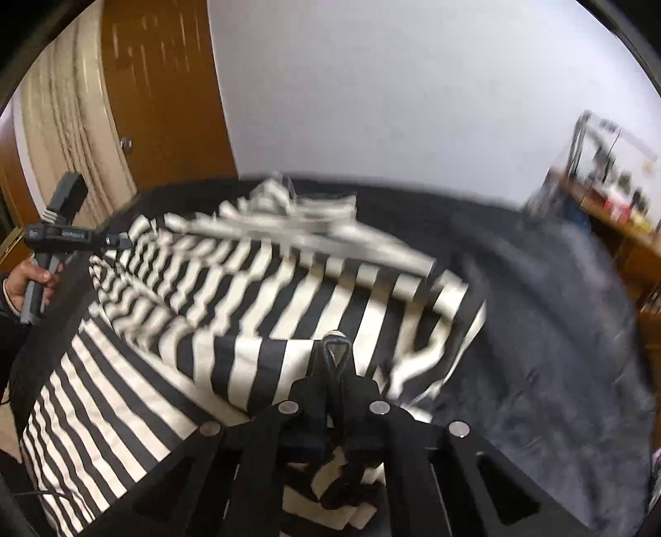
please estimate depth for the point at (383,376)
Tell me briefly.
From the viewpoint of this photo, the point at (383,376) is 15.0 cm away.
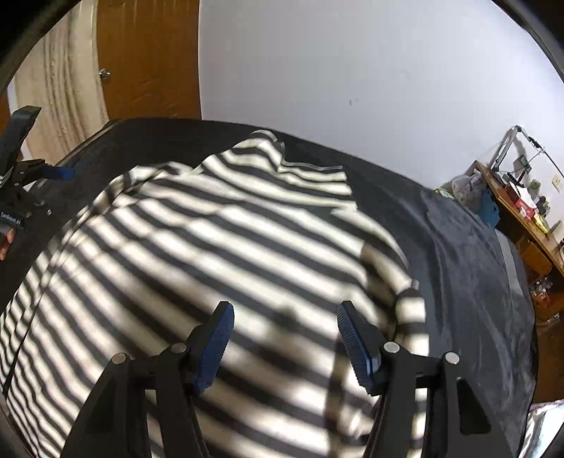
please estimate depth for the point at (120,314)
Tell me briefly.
From the viewpoint of this photo, the point at (120,314) is 15.0 cm away.
